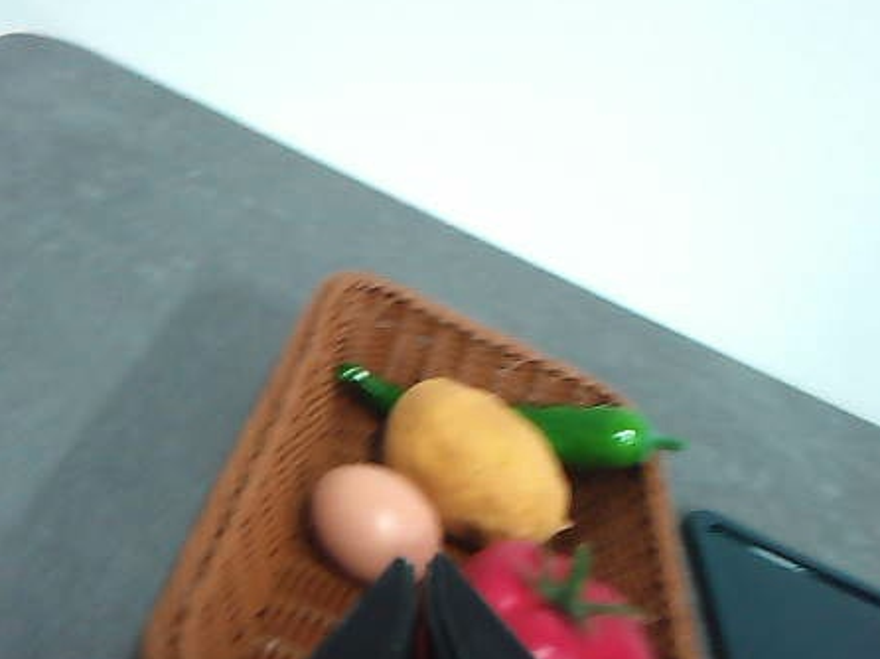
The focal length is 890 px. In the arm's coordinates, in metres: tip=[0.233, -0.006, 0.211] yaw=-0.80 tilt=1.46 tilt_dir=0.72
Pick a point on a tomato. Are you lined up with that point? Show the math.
Tomato: pixel (575, 628)
Where the gripper would land if lowered vertically: below the image
Offset right in the image ≈ 0.104 m
Offset up in the image ≈ 0.134 m
Image right, in the arm's axes = (cos(yaw), sin(yaw)) = (cos(-0.80), sin(-0.80)) = (0.697, -0.717)
Image up, in the arm's axes = (-sin(yaw), cos(yaw)) = (0.717, 0.697)
Move = offset right · image right + offset up · image up = 0.104 · (0.697, -0.717) + 0.134 · (0.717, 0.697) = (0.169, 0.019) m
New position = tip + move = (0.233, -0.006) + (0.169, 0.019) = (0.402, 0.013) m
Length of the move = √(0.169² + 0.019²) = 0.170 m
Lined up (within 0.02 m)? 0.170 ≥ 0.02, so no
